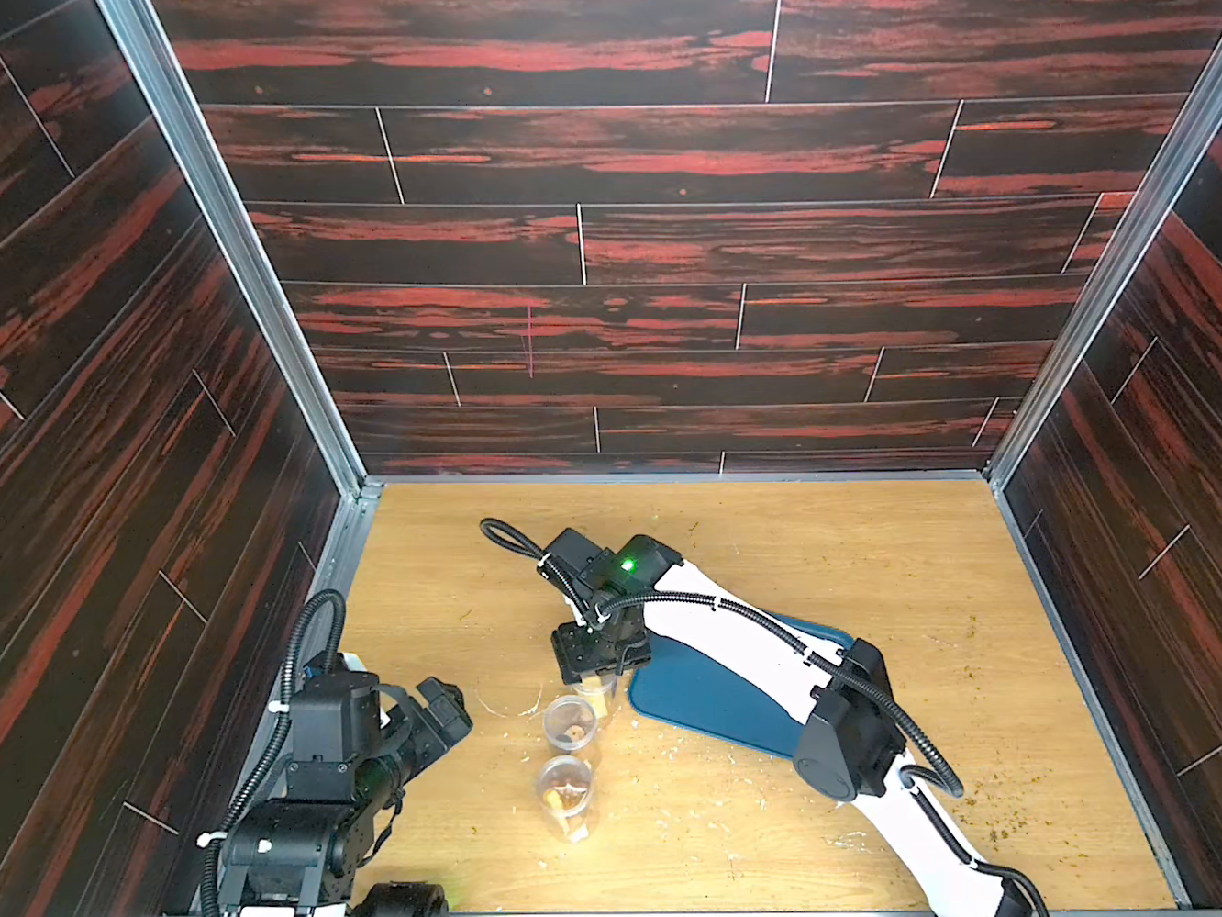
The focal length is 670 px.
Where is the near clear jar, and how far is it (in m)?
(566, 785), 0.791 m
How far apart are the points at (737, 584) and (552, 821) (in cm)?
46.4
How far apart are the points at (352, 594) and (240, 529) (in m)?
0.189
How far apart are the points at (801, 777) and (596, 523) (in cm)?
64.5
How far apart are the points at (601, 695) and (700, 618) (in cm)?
32.5
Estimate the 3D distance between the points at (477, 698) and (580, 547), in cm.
36.4
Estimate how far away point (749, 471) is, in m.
1.238
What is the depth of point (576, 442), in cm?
119.1
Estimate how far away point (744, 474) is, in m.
1.236
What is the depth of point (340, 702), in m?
0.503
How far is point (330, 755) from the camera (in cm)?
50.5
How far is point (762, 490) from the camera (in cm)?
121.0
